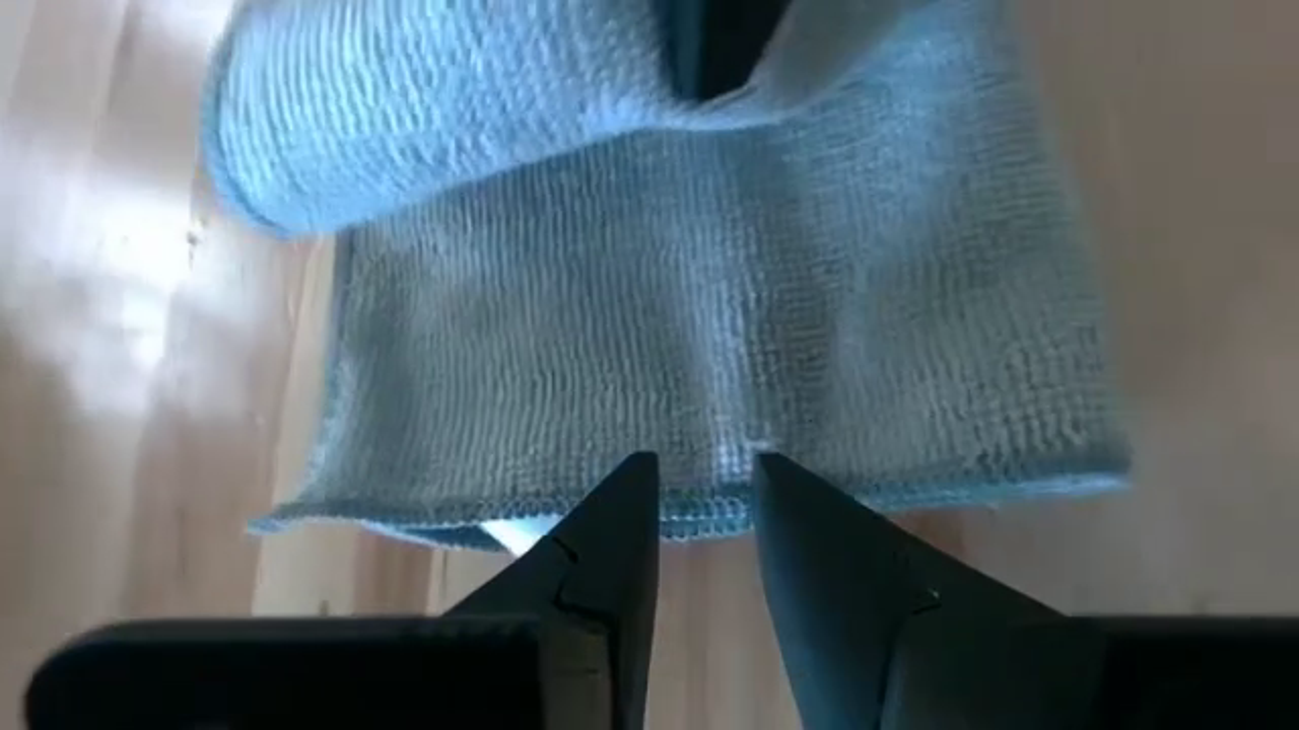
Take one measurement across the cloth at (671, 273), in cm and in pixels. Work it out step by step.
True size: about 15.5 cm
Opposite edges: (337, 273), (1090, 273)
Size in the image = 1090 - 337 = 753 px
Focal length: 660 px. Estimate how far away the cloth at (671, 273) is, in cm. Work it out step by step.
Distance from the camera = focal length * true size / size in the image = 660 * 15.5 / 753 = 13.6 cm
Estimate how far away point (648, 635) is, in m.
0.083
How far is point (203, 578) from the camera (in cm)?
15.1
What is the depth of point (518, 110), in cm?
11.1
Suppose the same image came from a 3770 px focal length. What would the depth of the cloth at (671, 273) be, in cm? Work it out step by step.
Distance from the camera = focal length * true size / size in the image = 3770 * 15.5 / 753 = 77.6 cm
